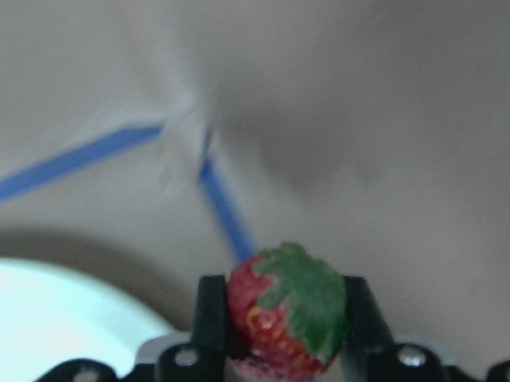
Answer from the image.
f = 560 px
[INFO] the strawberry @ (x=285, y=293) span across: 2.7cm
